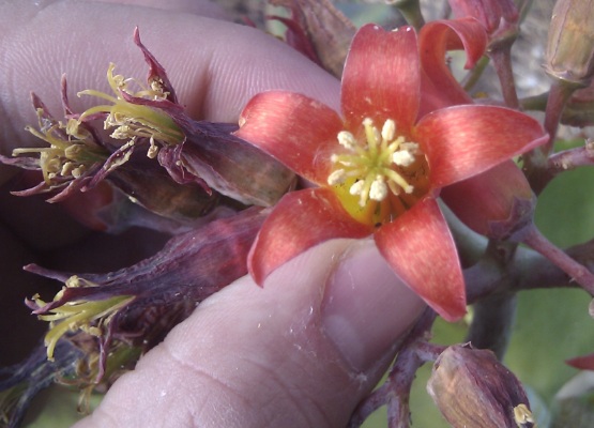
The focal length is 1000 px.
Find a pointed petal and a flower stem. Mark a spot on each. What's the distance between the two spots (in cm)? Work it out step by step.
Pointed petal: at (474, 139), depth ≈ 10.5 cm
Flower stem: at (551, 128), depth ≈ 12.4 cm
Gap in the image plane ≈ 1.3 cm
Depth gap = 12.4 - 10.5 = 1.9 cm
Straight-line distance = sqrt(gap in the image plane^2 + depth gap^2) = sqrt(1.3^2 + 1.9^2) = 2.3 cm
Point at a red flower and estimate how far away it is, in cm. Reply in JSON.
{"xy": [380, 165], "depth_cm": 11.7}
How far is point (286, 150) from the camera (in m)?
0.113
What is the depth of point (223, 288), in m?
0.126
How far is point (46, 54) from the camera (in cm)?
15.7
